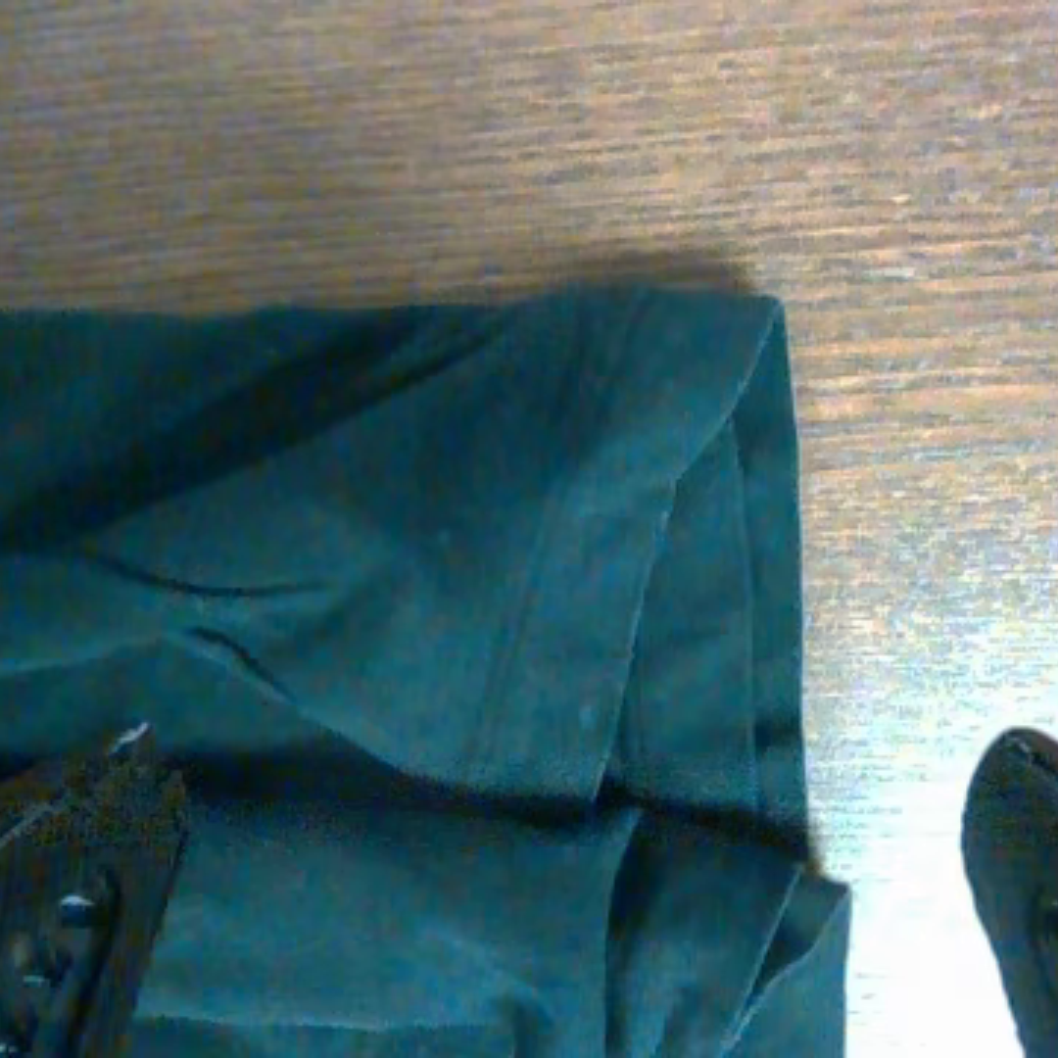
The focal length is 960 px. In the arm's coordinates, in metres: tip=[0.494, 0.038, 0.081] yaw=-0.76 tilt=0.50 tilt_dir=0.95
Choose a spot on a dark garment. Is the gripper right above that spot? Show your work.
Dark garment: pixel (386, 545)
Where the gripper would land: (604, 744)
Gap right in the image ≈ -0.039 m
Gap up in the image ≈ 0.037 m
Image right, in the arm's axes = (cos(yaw), sin(yaw)) = (cos(-0.76), sin(-0.76)) = (0.725, -0.689)
Image up, in the arm's axes = (-sin(yaw), cos(yaw)) = (0.689, 0.725)
Move = gap right × image right + gap up × image up = -0.039 × (0.725, -0.689) + 0.037 × (0.689, 0.725) = (-0.003, 0.054) m
Goal = tip + move = (0.494, 0.038) + (-0.003, 0.054) = (0.491, 0.092) m
Length of the move = √((-0.003)² + 0.054²) = 0.054 m
Lined up (within 0.02 m)? 0.054 ≥ 0.02, so no
